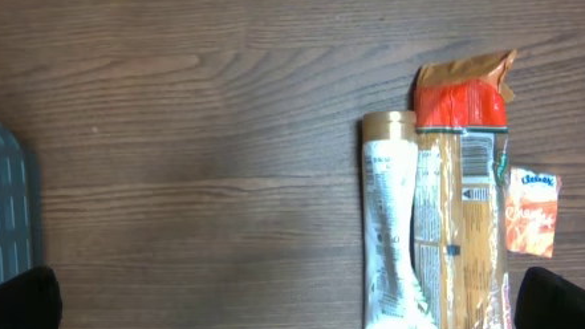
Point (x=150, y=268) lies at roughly 0.410 meters from the camera.
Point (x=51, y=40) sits 0.414 meters from the camera.
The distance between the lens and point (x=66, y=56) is 0.414 meters.
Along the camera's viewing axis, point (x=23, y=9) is 0.414 meters out.
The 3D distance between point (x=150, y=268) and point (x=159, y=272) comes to 0.010 meters.
